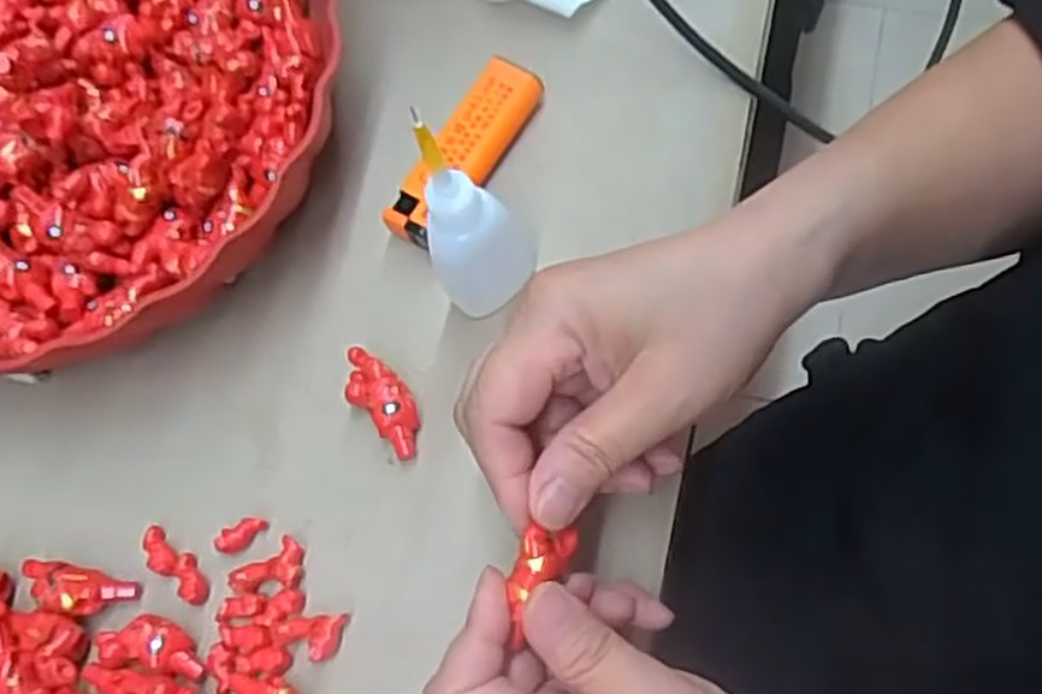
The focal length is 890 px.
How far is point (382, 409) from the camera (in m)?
0.32
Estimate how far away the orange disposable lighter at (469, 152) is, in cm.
34.7
